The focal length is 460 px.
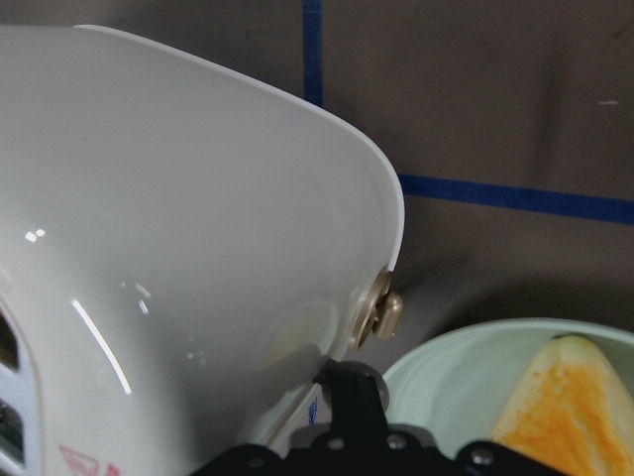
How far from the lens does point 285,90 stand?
23.2 cm

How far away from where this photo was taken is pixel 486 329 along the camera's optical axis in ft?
0.68

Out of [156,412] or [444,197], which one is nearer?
[156,412]

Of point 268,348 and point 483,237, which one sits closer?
point 268,348

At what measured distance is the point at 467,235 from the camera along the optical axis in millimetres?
219

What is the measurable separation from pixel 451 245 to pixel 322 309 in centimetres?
10.2

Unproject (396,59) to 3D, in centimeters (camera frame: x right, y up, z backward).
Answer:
(3.3, 7.8, -20.3)

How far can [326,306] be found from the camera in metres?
0.15

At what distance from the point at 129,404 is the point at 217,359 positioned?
2.1cm

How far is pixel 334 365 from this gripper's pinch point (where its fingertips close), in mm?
16

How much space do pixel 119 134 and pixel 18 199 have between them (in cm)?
3.8

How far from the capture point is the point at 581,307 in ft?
0.68

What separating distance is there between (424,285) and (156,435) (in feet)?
0.54

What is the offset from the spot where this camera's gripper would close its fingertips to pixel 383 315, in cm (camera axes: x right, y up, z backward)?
(1.5, 2.6, -3.5)

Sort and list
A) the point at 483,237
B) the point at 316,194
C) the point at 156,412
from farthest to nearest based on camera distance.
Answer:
the point at 483,237, the point at 316,194, the point at 156,412

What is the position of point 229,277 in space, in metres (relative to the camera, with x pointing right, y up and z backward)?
(-0.024, -0.011, -0.115)

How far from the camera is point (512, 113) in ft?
0.63

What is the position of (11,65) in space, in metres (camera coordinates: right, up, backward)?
(-0.098, 0.053, -0.143)

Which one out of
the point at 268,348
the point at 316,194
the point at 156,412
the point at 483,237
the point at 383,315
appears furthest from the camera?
the point at 483,237

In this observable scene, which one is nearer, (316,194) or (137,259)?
(137,259)

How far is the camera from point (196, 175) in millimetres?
129

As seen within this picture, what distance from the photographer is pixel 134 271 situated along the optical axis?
0.329 feet

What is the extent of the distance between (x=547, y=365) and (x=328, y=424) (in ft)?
0.40

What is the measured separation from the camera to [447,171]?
21.2 cm

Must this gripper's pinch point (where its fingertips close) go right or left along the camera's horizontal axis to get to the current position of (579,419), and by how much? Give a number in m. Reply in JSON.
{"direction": "right", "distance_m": 0.094}

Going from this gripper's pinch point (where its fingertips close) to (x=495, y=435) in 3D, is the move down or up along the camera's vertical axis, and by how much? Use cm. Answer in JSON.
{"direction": "down", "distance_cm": 3.5}

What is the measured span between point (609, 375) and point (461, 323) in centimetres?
6.8
